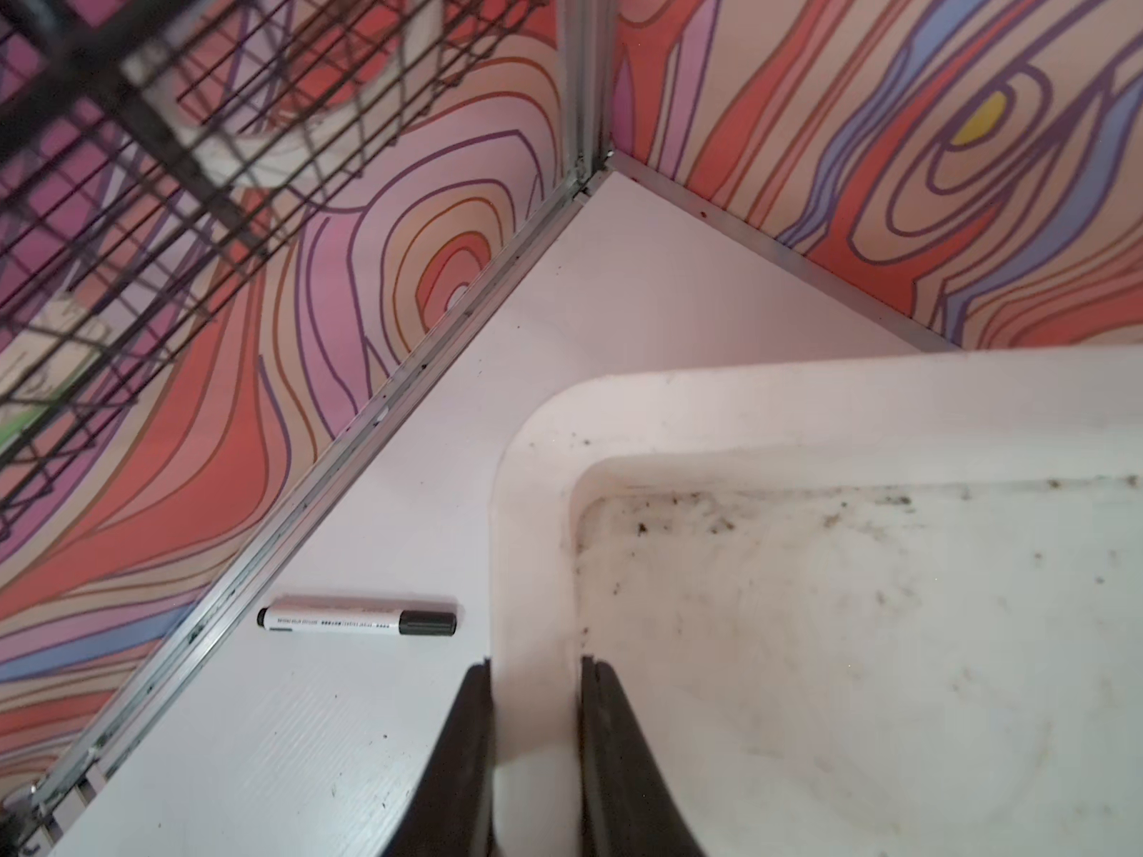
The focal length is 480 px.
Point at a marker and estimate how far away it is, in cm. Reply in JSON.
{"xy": [358, 624], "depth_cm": 33.6}
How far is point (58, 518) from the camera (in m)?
0.271
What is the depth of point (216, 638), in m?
0.365
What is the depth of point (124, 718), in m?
0.364
